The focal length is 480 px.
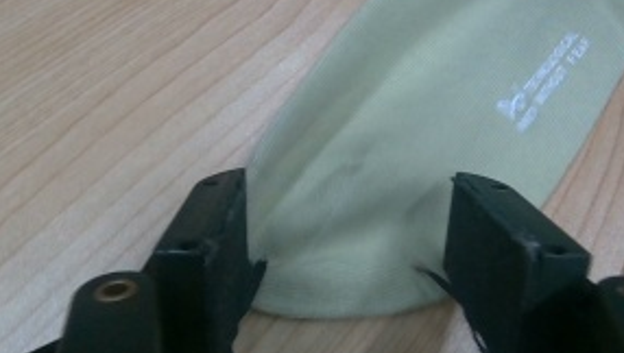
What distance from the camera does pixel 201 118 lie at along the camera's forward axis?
12.8 centimetres

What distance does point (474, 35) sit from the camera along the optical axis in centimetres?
14.0

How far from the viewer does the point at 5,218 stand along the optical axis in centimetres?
11.2

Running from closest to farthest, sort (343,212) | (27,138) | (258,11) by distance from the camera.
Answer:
(343,212) < (27,138) < (258,11)

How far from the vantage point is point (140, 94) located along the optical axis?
131mm

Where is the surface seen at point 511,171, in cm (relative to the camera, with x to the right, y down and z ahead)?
(4.8, -0.1, 11.5)

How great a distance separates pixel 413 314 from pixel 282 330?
0.096 feet

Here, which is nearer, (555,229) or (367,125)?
(555,229)

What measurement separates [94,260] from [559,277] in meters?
0.10

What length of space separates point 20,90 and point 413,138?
10.7 cm

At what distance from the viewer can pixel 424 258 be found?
0.10m

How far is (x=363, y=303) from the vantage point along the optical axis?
0.344 feet

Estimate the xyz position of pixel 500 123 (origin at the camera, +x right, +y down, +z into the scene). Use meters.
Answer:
(0.050, -0.014, 0.126)

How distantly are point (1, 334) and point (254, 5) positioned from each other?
4.40 inches

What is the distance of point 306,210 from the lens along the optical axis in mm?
98

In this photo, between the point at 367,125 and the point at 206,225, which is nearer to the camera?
the point at 206,225

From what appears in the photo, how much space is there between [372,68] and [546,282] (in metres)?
0.08

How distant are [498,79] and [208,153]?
0.08m

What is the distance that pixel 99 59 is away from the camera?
13.6 cm

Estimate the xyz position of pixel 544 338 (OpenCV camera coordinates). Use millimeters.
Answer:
(35, 25, 71)

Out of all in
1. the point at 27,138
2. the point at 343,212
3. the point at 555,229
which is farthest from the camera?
the point at 27,138

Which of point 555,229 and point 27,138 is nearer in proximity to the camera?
point 555,229

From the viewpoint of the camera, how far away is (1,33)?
0.14 metres
